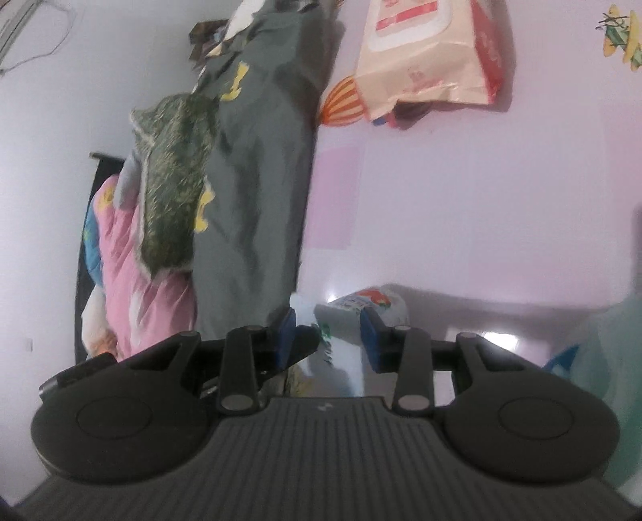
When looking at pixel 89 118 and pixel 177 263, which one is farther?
pixel 89 118

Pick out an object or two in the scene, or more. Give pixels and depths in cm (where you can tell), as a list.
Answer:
- pack (372, 304)
- pink quilt (133, 280): 47.9 cm
- pale plastic bag (602, 341)
- green pillow (173, 192): 43.3 cm

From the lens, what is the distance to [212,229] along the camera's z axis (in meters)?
0.306

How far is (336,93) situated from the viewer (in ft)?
0.889

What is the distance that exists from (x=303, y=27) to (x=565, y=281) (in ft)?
1.103

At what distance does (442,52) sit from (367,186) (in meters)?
0.122

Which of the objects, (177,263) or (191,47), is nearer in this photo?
(177,263)

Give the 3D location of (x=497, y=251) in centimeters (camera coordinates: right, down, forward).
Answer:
(10.2, 0.2, 15.8)

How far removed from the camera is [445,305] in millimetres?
178

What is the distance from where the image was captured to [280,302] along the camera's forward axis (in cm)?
27.1

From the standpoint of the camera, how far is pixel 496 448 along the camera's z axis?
4.0 centimetres

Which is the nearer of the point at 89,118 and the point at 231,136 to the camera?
the point at 231,136

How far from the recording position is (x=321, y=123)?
0.929ft

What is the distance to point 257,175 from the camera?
11.43 inches

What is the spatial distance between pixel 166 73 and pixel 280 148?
2.691m

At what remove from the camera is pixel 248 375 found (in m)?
0.067

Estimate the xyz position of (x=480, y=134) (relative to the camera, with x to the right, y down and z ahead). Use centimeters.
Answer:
(10.4, -7.7, 17.2)
